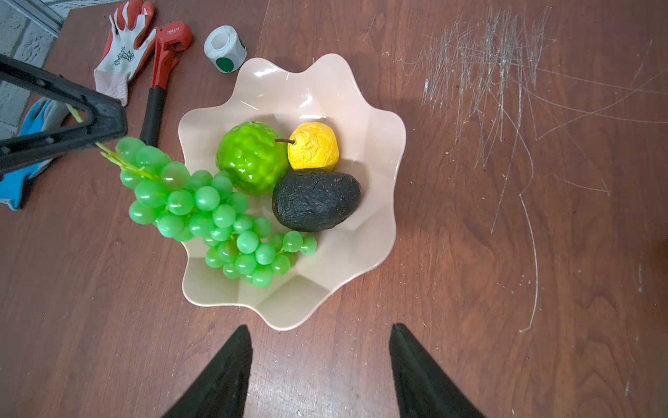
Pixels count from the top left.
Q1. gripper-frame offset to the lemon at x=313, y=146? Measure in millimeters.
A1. 5 mm left / 32 mm up / 164 mm forward

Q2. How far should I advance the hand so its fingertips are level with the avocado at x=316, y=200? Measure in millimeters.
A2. 124 mm

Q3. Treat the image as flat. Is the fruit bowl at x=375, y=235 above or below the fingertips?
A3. above

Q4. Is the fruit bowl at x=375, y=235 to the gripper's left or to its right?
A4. right

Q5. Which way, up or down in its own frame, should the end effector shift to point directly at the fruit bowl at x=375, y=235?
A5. down

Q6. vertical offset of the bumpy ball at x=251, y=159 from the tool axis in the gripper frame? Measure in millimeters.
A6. 23 mm up

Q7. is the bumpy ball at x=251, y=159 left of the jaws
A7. yes

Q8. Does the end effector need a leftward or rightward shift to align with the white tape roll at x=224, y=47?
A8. left

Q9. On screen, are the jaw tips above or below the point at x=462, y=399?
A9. above

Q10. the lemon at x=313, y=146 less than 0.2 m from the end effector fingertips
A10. yes

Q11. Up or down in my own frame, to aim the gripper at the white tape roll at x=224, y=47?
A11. up

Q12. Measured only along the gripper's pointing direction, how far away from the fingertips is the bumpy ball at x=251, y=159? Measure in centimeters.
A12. 15.6 cm

